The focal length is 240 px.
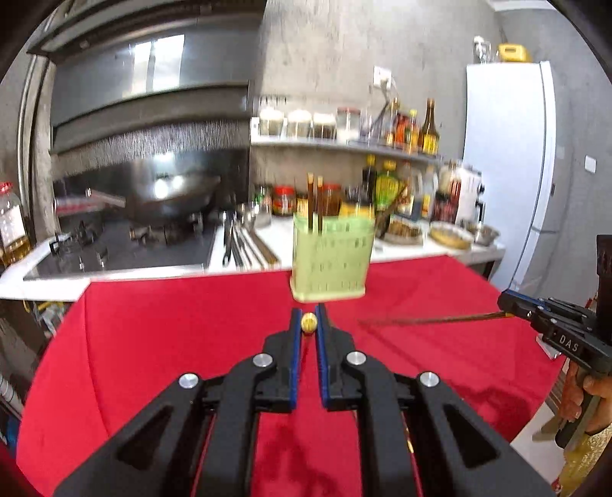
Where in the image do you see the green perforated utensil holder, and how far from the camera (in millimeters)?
(331,264), 399 millimeters

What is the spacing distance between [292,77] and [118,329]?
912mm

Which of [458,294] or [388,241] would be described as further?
[388,241]

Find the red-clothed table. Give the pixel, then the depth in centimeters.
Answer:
[153, 336], 29.7 centimeters

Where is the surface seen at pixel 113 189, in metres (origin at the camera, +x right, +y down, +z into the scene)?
(-0.749, -0.266, 0.663)

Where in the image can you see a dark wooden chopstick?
(308, 324)

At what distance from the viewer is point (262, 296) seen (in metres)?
0.42

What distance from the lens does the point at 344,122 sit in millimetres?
722

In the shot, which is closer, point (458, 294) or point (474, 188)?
point (458, 294)

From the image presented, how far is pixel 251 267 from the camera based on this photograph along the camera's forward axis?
513 mm

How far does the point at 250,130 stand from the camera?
72.5 centimetres

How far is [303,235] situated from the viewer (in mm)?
368

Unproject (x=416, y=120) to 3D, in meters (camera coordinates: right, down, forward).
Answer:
(0.487, -0.603, 0.823)

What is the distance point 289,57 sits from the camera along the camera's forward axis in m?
0.63

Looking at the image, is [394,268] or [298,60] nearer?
[394,268]

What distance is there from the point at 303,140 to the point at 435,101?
0.76m

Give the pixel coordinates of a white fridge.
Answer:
(505, 152)

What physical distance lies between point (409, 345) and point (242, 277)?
339 millimetres

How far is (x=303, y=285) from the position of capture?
410 millimetres

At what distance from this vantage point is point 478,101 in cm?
76.5

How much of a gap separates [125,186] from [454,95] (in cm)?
158.2
